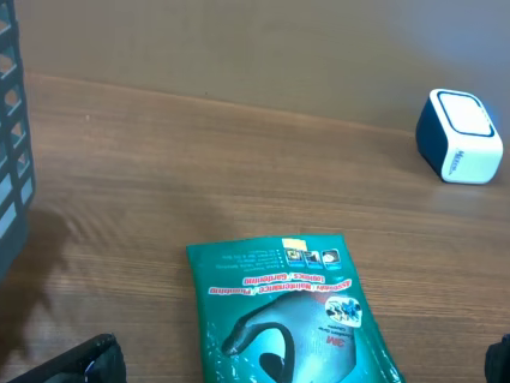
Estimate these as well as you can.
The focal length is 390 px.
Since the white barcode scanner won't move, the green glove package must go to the right in the image to meet it.
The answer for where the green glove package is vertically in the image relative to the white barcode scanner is down.
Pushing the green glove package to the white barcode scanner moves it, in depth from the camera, farther
